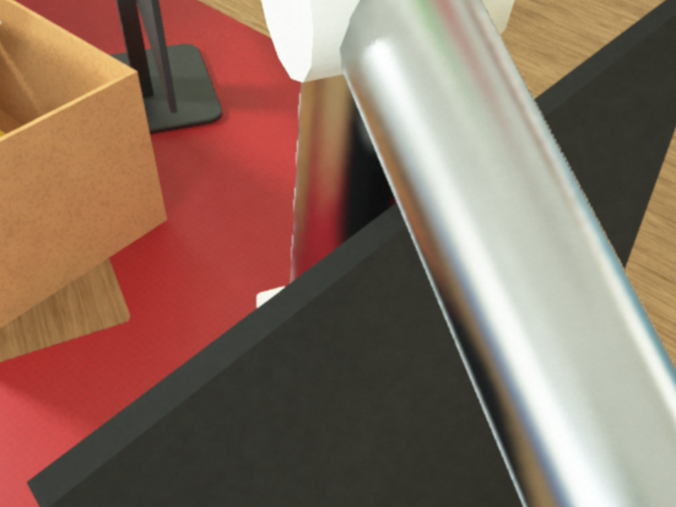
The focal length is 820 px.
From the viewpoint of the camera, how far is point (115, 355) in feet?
3.015

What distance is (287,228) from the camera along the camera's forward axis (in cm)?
106.5

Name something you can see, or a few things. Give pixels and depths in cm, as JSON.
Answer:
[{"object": "monitor", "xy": [183, 57], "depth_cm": 133.6}]

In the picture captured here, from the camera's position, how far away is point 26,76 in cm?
111.5

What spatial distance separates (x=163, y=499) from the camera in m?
0.488

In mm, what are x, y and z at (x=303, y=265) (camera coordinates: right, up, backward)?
(-28, -10, -676)

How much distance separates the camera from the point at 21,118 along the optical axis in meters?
1.207

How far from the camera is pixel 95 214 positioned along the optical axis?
974 mm

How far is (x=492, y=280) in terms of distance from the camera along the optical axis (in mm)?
342

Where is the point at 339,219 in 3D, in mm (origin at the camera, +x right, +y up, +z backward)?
(1, 25, -601)

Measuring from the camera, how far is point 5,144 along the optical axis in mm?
837
